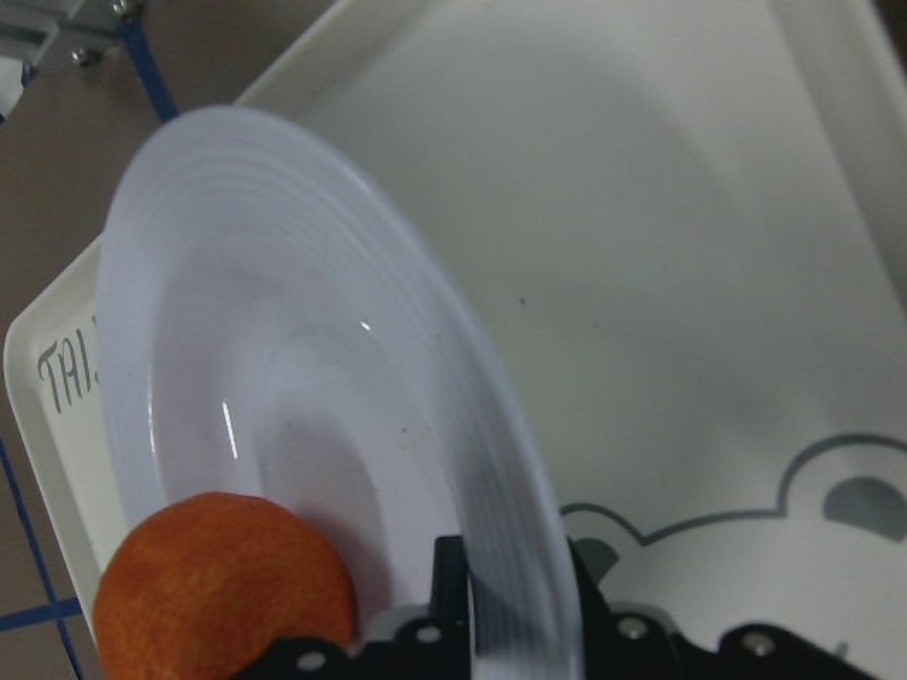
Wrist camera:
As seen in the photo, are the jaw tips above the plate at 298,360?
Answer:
No.
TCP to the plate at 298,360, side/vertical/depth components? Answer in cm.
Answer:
Left 5.8cm, up 4.8cm, forward 3.7cm.
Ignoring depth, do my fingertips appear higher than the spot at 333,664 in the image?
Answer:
Yes.
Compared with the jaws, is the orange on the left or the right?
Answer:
Left.
